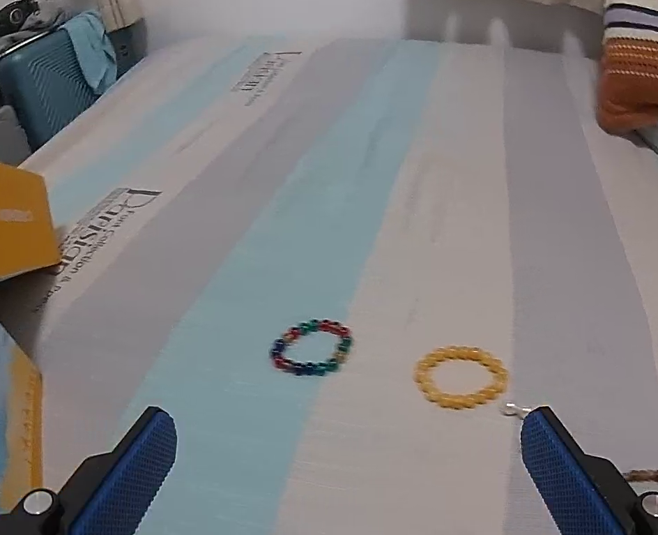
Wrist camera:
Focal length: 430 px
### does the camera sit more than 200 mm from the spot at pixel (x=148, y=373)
yes

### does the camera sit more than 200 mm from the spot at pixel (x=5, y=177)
yes

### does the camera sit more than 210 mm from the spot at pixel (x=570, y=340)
yes

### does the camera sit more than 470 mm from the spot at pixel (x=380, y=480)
no

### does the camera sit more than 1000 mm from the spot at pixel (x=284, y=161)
no

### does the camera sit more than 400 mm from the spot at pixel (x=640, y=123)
yes

